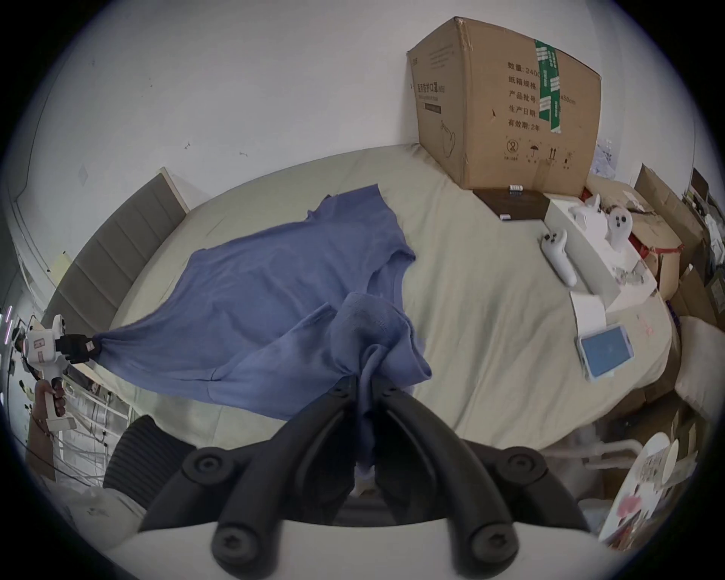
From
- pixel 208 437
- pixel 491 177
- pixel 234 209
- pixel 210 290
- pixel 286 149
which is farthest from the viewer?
pixel 286 149

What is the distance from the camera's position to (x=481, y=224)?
411 mm

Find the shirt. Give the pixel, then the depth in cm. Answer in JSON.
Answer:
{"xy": [274, 290], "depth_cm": 38.2}

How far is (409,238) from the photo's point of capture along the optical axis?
0.415m

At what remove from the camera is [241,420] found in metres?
0.248

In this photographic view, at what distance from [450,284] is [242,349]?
0.357 meters

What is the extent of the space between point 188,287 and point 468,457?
66.3cm

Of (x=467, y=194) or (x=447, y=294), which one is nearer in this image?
(x=447, y=294)

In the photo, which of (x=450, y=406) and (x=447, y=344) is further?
(x=447, y=344)

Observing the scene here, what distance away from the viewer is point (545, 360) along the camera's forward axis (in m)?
0.216

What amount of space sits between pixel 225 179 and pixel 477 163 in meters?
1.284

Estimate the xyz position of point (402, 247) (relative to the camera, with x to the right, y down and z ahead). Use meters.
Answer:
(0.073, -0.078, 0.381)

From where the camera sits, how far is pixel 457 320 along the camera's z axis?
11.33 inches

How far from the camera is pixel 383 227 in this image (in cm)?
43.5

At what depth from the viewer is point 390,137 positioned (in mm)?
899

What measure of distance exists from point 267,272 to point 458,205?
1.550 ft

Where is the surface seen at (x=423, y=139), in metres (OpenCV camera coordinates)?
(0.283, -0.699, 0.810)

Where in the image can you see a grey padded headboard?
(118, 236)

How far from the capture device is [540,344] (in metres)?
0.232
